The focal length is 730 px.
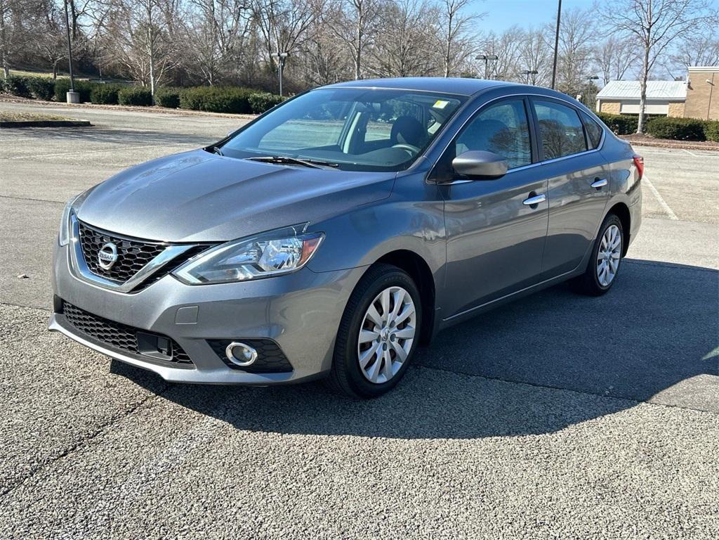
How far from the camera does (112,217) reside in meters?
3.65

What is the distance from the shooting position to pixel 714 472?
338 cm

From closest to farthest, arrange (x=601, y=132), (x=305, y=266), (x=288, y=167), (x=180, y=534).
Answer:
1. (x=180, y=534)
2. (x=305, y=266)
3. (x=288, y=167)
4. (x=601, y=132)

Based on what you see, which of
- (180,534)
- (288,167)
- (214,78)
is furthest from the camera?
(214,78)

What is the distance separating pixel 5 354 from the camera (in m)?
4.30

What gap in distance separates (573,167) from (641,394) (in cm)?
195

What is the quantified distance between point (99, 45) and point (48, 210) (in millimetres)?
59901

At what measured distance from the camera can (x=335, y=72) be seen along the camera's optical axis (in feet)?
213

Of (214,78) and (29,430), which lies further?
(214,78)

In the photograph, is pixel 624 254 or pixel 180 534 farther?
pixel 624 254

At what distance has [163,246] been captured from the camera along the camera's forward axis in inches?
134

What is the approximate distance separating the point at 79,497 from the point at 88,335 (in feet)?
3.37

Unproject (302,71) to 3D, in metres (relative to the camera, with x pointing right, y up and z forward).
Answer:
(-5.26, 18.23, 66.69)

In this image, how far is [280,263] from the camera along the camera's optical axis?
3381 mm

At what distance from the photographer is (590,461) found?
11.2 ft

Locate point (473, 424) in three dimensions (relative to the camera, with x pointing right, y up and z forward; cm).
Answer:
(59, -79, 373)

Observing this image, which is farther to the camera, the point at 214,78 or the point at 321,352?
the point at 214,78

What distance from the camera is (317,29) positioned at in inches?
2350

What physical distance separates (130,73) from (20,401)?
2374 inches

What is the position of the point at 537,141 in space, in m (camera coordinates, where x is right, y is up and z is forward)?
(1.27, 0.92, 5.20)

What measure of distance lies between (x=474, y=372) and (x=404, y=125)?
159 cm

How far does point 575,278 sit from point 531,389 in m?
2.15

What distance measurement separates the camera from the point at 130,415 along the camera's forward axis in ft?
11.9
